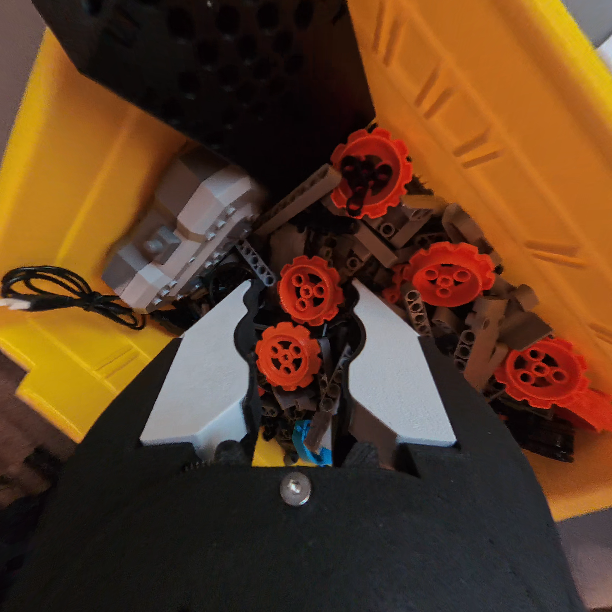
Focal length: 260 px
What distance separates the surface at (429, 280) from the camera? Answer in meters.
Roughly 0.144 m.
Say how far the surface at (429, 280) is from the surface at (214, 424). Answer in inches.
Roughly 5.0 in.
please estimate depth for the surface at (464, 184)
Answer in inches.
Roughly 4.3 in.
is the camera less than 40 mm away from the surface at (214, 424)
Nope.
